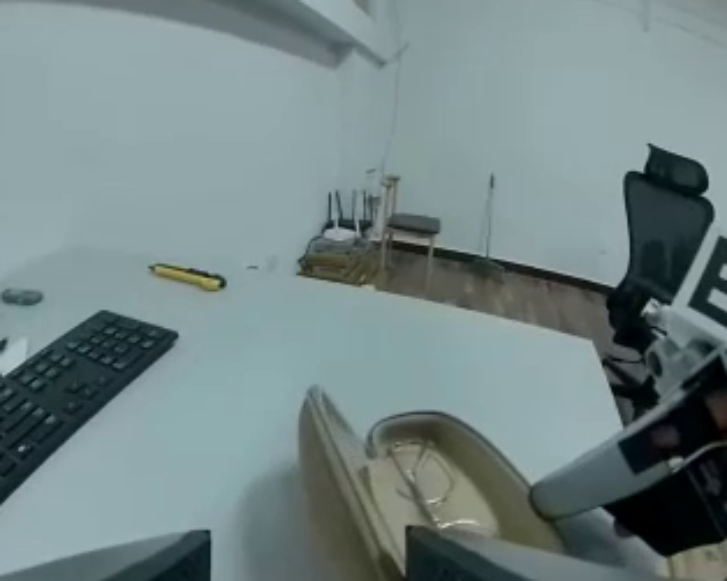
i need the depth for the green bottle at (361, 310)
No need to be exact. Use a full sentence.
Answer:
The camera can't see the green bottle from here.
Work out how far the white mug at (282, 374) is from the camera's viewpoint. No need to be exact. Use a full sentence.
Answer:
I can't see the white mug here.
